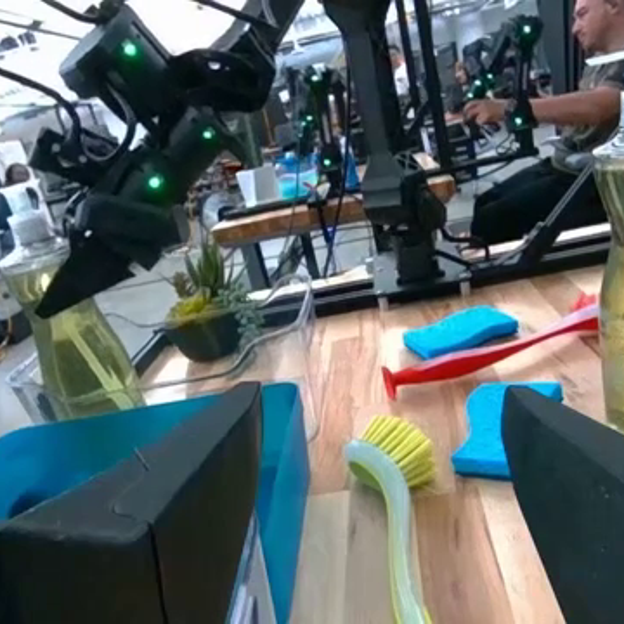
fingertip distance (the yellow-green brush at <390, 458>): 29 centimetres
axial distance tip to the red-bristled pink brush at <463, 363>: 39 centimetres
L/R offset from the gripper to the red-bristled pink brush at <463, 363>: 10 centimetres right
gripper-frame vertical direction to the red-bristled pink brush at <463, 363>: down
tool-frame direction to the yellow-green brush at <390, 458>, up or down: down
